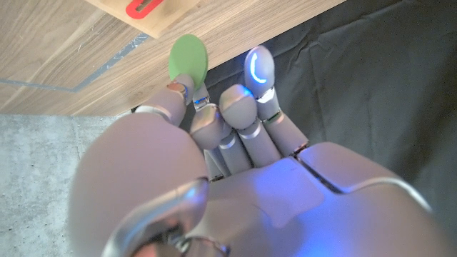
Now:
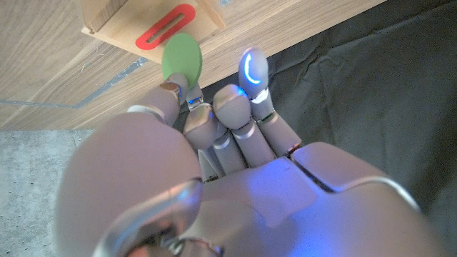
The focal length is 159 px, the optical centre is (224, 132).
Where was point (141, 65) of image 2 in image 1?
[136, 46]
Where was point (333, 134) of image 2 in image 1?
[323, 117]
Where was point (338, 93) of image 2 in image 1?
[327, 78]
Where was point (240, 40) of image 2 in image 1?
[232, 23]
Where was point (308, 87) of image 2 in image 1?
[299, 72]
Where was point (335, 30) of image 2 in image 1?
[325, 16]
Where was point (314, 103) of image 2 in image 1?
[305, 88]
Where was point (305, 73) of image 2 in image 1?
[297, 58]
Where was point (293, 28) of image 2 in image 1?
[283, 12]
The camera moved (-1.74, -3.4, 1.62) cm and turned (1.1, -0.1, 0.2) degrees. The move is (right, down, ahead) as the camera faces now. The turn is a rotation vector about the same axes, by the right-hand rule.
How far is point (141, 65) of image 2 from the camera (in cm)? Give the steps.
Same point in image 1: (136, 46)
Lens distortion: small, but non-square pixels can throw off triangulation
Estimated depth ≈ 33.3 cm
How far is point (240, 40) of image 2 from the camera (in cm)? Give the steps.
Same point in image 1: (232, 23)
Lens distortion: small, but non-square pixels can throw off triangulation
Estimated depth ≈ 34.9 cm
